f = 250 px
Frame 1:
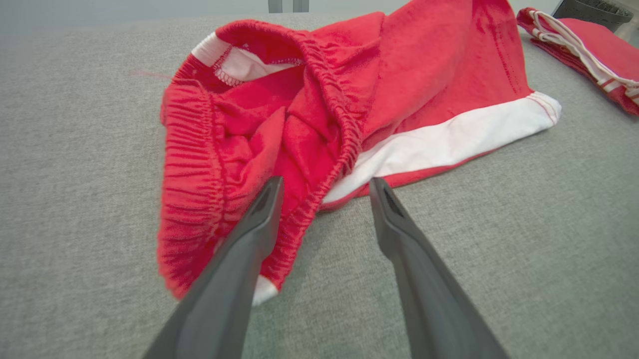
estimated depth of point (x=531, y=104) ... 0.18 m.
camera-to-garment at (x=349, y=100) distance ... 0.13 m.
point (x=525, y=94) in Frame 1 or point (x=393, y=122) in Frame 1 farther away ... Point (x=525, y=94) in Frame 1.
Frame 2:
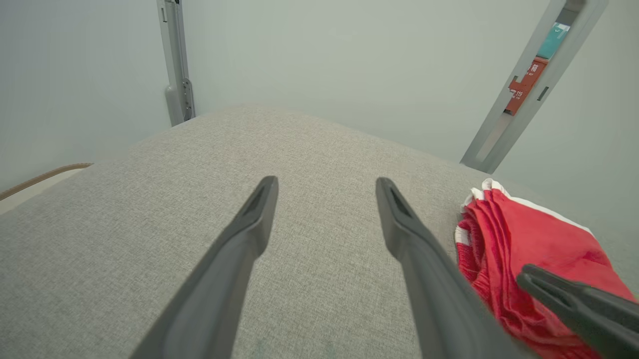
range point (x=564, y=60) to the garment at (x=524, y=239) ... 0.57 m.
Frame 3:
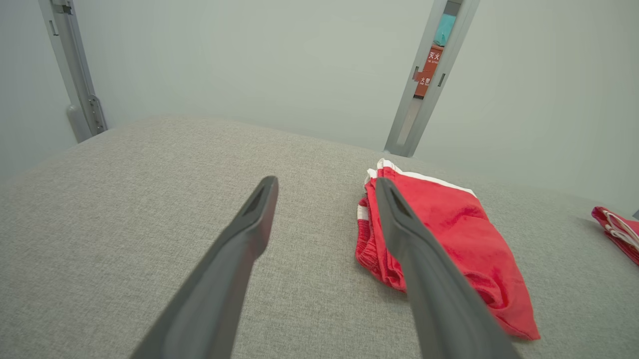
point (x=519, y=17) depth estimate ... 0.56 m.
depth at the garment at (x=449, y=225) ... 0.25 m.
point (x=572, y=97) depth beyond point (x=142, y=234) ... 0.41 m.
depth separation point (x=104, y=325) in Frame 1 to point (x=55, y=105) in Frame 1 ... 0.07 m.
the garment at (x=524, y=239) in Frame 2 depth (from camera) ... 0.21 m.
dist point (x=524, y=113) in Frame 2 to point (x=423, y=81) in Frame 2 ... 0.26 m.
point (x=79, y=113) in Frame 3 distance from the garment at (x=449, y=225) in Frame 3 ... 0.97 m.
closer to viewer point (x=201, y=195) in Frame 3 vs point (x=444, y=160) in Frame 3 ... Point (x=201, y=195) in Frame 3.
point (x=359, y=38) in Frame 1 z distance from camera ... 0.15 m.
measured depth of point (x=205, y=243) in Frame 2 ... 0.22 m.
